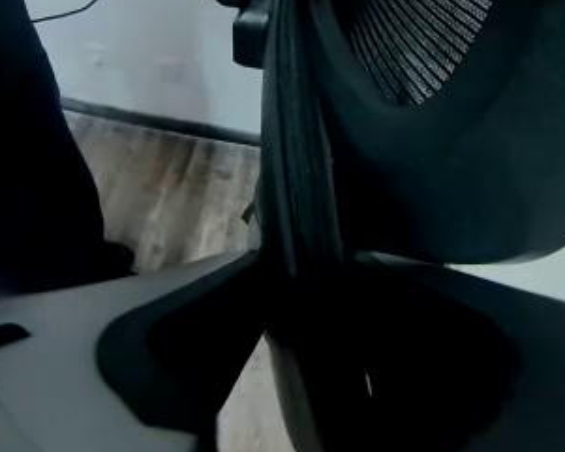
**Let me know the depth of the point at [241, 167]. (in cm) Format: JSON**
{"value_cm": 124.2}

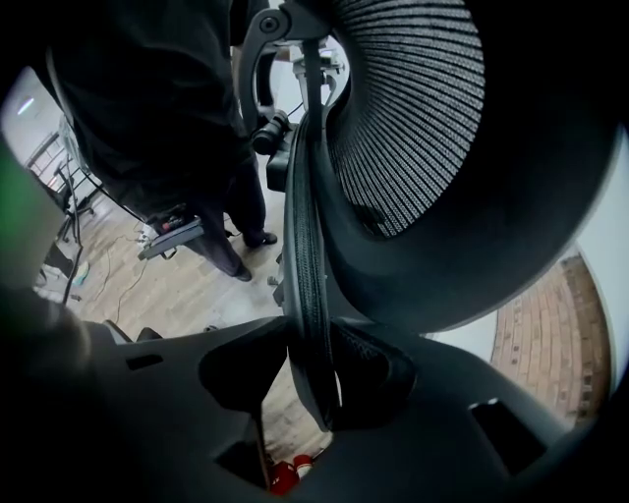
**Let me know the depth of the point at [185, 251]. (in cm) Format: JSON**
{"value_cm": 99.7}

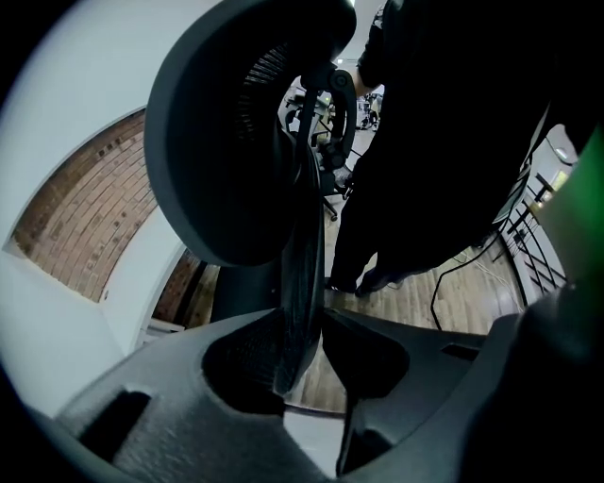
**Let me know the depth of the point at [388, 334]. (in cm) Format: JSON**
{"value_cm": 5.0}

